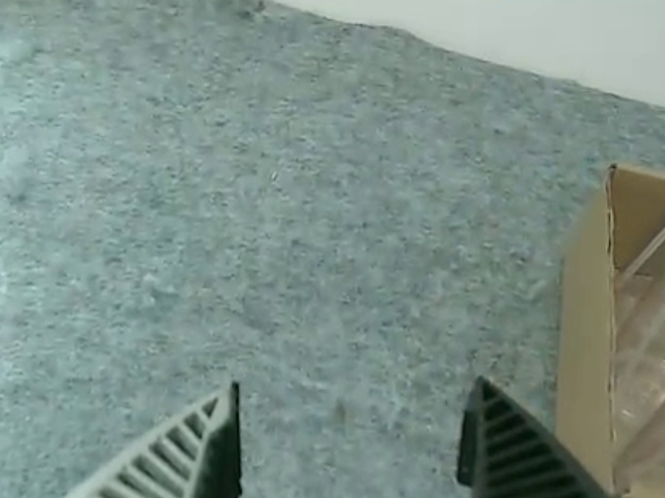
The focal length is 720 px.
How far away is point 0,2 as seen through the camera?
406 millimetres

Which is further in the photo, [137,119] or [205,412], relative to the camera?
[137,119]

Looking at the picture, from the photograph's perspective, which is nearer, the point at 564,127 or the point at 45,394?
the point at 45,394

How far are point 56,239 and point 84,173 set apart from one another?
4.1 cm

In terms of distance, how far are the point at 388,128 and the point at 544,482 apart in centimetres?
29.8

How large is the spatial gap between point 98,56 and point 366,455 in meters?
0.257

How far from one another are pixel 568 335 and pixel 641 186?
0.068m

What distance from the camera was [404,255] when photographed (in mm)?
320

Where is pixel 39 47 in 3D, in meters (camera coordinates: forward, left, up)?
(0.384, 0.153, 0.105)

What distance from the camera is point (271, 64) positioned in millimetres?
402

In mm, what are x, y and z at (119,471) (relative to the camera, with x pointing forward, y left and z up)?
(101, 30, -32)

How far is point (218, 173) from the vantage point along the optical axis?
0.341 meters

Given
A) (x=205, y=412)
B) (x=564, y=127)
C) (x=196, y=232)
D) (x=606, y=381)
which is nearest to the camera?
(x=205, y=412)

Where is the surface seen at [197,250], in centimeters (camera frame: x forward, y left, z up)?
(30.8, 5.8, -0.1)

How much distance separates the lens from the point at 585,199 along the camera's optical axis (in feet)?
1.161

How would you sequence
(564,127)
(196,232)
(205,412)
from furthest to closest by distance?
1. (564,127)
2. (196,232)
3. (205,412)

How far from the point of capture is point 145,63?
38.8cm

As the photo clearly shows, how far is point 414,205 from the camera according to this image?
340 millimetres

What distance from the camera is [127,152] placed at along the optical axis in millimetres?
341

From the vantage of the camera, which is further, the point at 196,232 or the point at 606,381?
the point at 196,232

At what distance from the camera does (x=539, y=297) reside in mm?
316

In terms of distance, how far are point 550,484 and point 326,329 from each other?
0.643 feet

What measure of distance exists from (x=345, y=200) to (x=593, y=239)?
0.362 ft
